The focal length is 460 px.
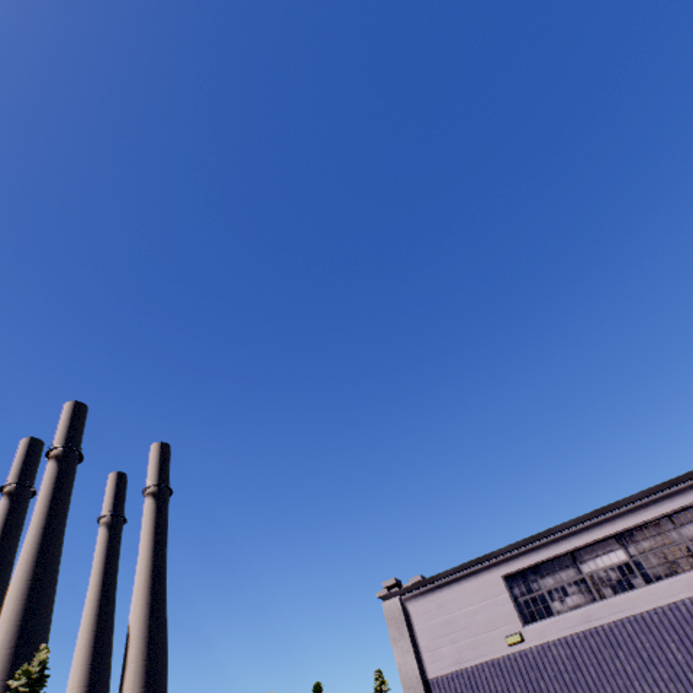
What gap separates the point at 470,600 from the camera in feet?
46.8

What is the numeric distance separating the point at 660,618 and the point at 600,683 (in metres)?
2.24

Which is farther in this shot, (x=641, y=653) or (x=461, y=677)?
(x=461, y=677)

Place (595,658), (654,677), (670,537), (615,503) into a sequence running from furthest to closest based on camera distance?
(615,503) → (670,537) → (595,658) → (654,677)

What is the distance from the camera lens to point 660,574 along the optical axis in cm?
1239

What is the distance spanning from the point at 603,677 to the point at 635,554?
3.30 m

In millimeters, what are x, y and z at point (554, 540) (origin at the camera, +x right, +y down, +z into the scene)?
(6203, 5981, 14018)

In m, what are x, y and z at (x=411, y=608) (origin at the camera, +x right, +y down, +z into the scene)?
(2.11, 8.95, 15.07)

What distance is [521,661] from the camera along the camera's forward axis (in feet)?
41.7

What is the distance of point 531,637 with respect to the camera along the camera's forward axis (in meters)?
12.9

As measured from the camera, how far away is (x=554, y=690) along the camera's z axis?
39.3ft

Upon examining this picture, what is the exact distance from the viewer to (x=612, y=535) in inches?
528

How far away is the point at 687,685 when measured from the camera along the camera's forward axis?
1084 cm

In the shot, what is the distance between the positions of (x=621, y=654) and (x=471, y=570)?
168 inches

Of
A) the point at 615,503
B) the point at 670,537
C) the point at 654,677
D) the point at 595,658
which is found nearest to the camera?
the point at 654,677

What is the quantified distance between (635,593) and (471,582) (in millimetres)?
4383

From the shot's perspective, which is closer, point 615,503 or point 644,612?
point 644,612

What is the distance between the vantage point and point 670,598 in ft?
39.1

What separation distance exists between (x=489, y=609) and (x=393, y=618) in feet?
10.5

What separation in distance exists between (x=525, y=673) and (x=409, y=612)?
3815mm

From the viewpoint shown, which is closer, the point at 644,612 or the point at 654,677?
the point at 654,677

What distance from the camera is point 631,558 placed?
12.9m

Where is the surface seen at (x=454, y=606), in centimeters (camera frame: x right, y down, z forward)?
(339, 845, 1440)
